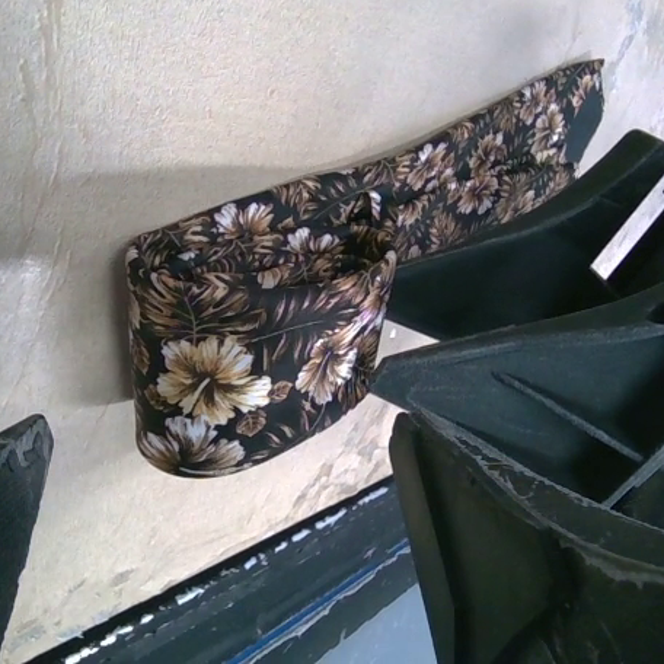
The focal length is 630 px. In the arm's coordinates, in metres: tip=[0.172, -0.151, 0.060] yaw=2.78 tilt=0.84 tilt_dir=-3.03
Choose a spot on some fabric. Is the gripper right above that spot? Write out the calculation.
Fabric: at (262, 277)
Where the gripper would land: (192, 399)
Error right in the picture ≈ 0.030 m
Error up in the picture ≈ 0.022 m
Picture right, in the arm's axes = (cos(yaw), sin(yaw)) = (cos(2.78), sin(2.78)) = (-0.935, 0.354)
Picture up, in the arm's axes = (-sin(yaw), cos(yaw)) = (-0.354, -0.935)
Move = error right * picture right + error up * picture up = 0.030 * (-0.935, 0.354) + 0.022 * (-0.354, -0.935) = (-0.036, -0.010) m
Target = tip + move = (0.172, -0.151) + (-0.036, -0.010) = (0.136, -0.161) m
Distance to move = sqrt((-0.036)^2 + (-0.010)^2) = 0.037 m
Lined up (within 0.02 m)? 0.037 >= 0.02, so no
